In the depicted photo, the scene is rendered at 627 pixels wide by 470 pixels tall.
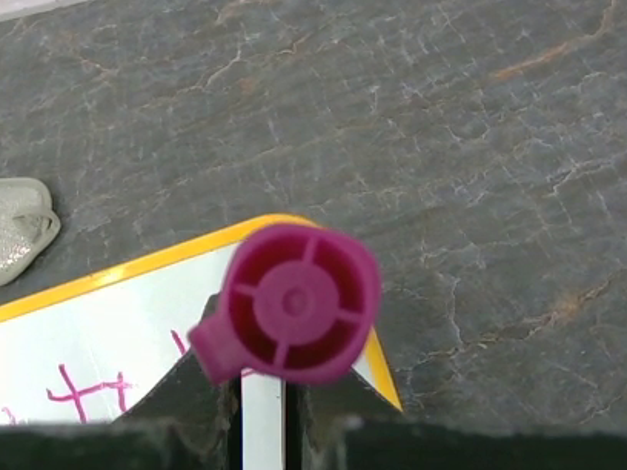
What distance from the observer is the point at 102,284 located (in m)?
0.21

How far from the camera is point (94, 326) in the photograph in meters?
0.21

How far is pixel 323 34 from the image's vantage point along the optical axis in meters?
0.48

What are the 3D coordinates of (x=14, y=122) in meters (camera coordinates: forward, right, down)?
(0.530, -0.273, -0.103)

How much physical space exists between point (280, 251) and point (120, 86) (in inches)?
19.28

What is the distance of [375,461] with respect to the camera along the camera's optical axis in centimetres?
4.1

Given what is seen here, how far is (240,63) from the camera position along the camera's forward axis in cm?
48.9

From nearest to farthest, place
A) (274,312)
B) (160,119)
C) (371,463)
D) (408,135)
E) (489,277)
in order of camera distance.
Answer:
(371,463)
(274,312)
(489,277)
(408,135)
(160,119)

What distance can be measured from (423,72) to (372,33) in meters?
0.06

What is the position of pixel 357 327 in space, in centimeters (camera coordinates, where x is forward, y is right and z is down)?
(7.1, 0.5, 1.1)

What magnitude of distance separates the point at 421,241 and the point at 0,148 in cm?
38.3

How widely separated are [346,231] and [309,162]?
6.3 cm

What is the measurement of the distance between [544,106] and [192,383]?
1.217ft

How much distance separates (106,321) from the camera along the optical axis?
0.21 metres

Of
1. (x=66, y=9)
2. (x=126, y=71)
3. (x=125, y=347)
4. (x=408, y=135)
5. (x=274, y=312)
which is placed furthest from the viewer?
(x=66, y=9)

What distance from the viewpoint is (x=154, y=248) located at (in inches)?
17.07

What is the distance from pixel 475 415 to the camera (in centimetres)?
33.5

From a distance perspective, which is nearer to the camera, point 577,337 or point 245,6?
point 577,337

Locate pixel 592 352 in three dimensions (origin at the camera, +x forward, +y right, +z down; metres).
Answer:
(0.334, 0.151, 0.064)

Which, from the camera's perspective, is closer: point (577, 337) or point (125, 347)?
point (125, 347)

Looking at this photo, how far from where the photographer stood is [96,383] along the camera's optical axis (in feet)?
0.70

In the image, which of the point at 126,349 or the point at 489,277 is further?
the point at 489,277

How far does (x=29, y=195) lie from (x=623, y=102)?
43.1 cm
